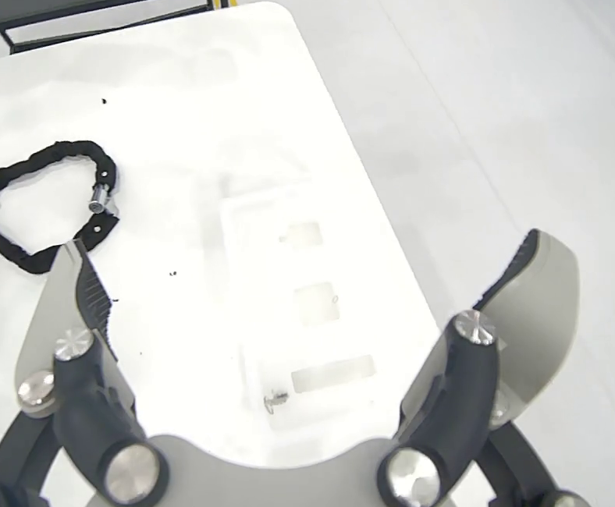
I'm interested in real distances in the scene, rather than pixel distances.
As the crow flies, the spot at [581, 62] to the spot at [138, 207] is 189 cm.
Seen from the camera, the spot at [138, 207] lies at a depth of 51 cm.
From where the picture was taken, the spot at [394, 335] is about 46 cm away.
Checking the spot at [569, 505] against the spot at [412, 326], the farther from the camera turns out to be the spot at [412, 326].
The distance from the spot at [394, 335] to the spot at [260, 247] is 20 cm.
Relative to the camera, the spot at [287, 291] sits at a depth of 47 cm.
The distance between the lens and the spot at [581, 62] is 151 cm.
